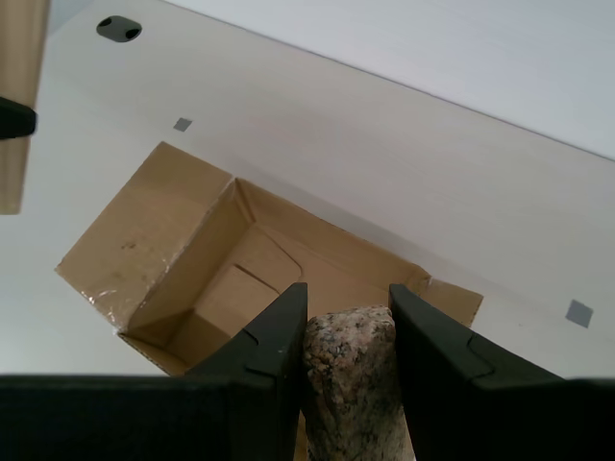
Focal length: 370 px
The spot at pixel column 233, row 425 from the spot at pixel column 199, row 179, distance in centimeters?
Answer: Around 38.3cm
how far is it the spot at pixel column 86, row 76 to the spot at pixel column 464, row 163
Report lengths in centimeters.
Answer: Around 68.0cm
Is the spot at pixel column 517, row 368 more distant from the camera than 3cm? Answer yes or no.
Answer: Yes
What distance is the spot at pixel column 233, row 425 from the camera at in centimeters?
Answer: Around 3.9cm
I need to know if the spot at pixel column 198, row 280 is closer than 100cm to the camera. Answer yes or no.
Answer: Yes
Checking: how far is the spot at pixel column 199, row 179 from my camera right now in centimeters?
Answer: Around 39.7cm
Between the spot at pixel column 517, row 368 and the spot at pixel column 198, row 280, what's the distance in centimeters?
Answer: Around 42.2cm
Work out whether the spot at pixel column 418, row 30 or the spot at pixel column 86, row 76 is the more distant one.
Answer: The spot at pixel column 86, row 76
